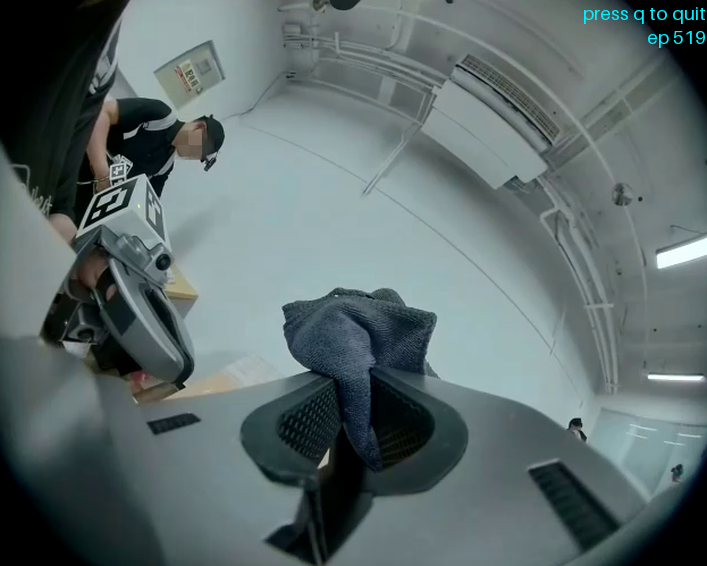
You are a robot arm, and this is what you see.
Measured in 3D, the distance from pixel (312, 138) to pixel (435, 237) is 1397 millimeters.
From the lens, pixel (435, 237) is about 1219 millimeters away.
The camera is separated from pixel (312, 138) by 1258 millimeters.
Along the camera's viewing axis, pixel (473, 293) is 1183 millimeters out.
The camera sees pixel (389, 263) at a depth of 1140 millimeters.
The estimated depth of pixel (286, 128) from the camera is 1253 millimeters.
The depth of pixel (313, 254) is 1094 millimeters.
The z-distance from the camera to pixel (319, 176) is 1199 millimeters.
